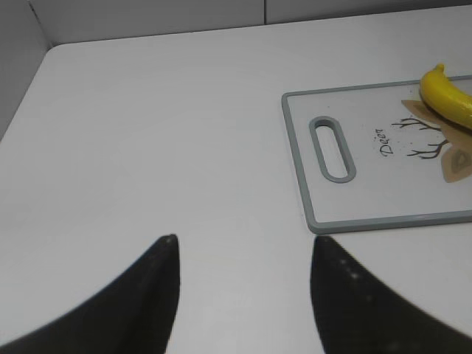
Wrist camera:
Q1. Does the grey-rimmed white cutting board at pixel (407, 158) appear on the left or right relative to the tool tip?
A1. Right

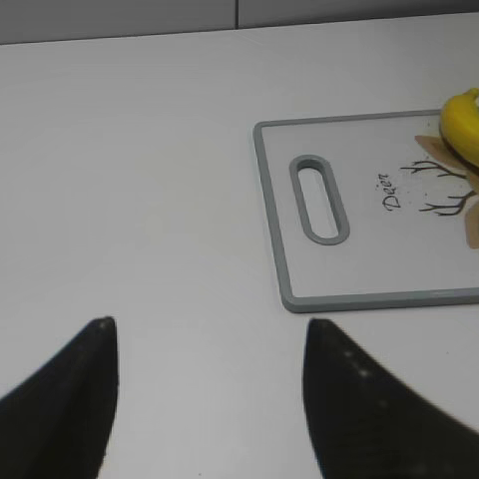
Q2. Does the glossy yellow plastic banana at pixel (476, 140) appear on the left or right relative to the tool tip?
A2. Right

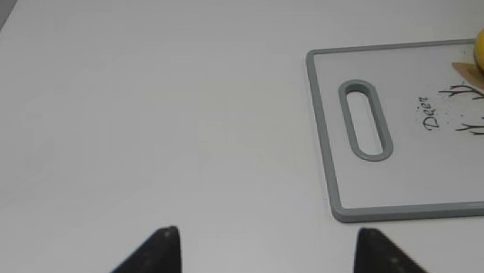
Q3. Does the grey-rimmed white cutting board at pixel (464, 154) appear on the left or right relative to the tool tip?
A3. Right

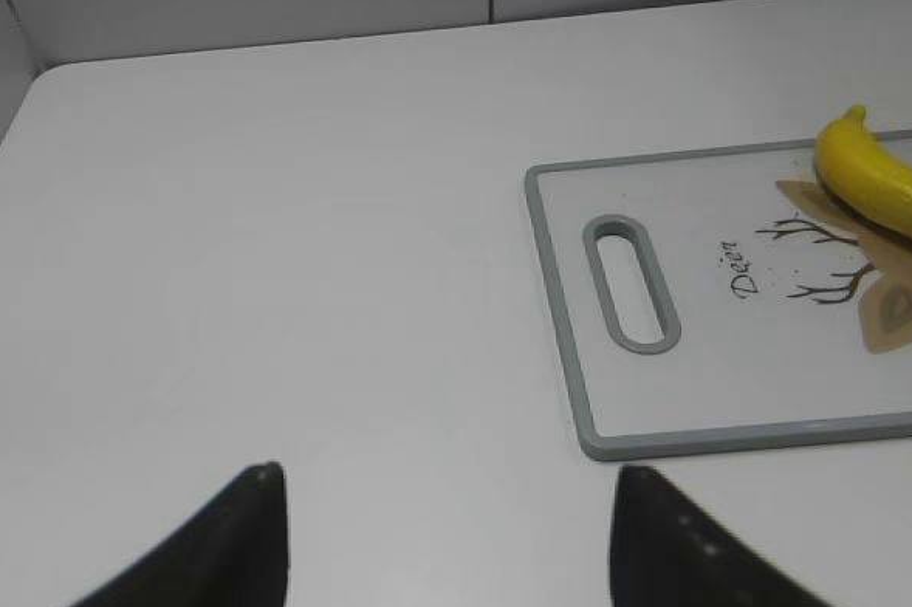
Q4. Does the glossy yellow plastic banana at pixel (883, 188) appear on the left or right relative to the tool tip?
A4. Right

